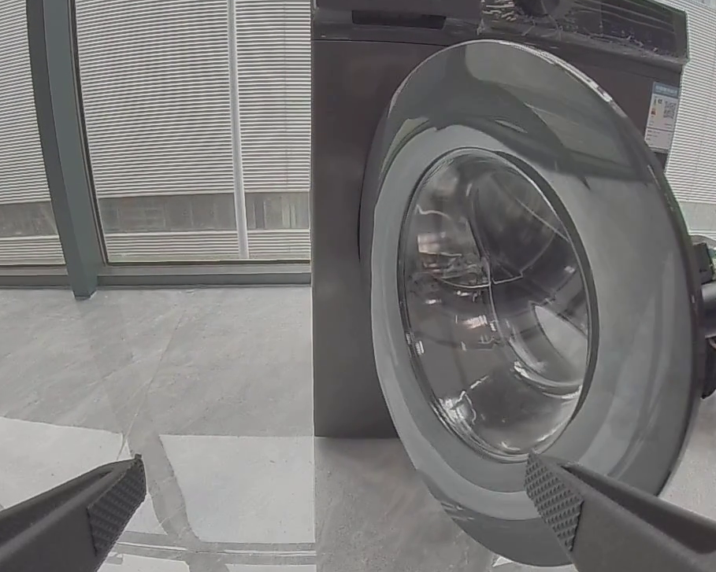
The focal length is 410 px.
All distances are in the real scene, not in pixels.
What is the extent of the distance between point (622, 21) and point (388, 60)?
35.5cm

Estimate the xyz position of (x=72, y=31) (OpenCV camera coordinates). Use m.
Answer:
(-0.879, -0.784, 0.946)

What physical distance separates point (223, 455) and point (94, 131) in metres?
1.087

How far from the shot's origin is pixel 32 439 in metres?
0.694

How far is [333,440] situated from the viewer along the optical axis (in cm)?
80.2

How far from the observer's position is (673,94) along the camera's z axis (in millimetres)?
519

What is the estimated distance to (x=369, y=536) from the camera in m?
0.622

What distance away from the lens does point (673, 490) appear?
0.668m

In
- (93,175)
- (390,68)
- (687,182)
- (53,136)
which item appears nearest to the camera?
(390,68)

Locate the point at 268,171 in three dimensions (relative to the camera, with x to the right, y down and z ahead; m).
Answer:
(-0.284, -0.366, 1.253)

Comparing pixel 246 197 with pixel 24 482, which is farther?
pixel 246 197

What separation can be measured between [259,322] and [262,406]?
345 mm

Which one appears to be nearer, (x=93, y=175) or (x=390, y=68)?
(x=390, y=68)

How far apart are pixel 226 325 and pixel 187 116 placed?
0.657 m

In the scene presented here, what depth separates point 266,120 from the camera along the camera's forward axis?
46.32 inches

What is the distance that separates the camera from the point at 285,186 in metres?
1.283

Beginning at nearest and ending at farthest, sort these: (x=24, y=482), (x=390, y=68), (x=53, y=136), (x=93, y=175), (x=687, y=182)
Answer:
1. (x=390, y=68)
2. (x=24, y=482)
3. (x=53, y=136)
4. (x=93, y=175)
5. (x=687, y=182)

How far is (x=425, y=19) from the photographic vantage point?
0.450 m

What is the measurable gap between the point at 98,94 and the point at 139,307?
70.4cm

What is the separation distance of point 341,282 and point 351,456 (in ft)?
1.216

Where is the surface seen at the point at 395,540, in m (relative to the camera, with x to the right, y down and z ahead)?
(0.067, 0.419, 0.616)

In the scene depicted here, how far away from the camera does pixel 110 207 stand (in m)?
1.243

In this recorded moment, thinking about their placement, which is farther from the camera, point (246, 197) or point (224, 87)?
point (246, 197)
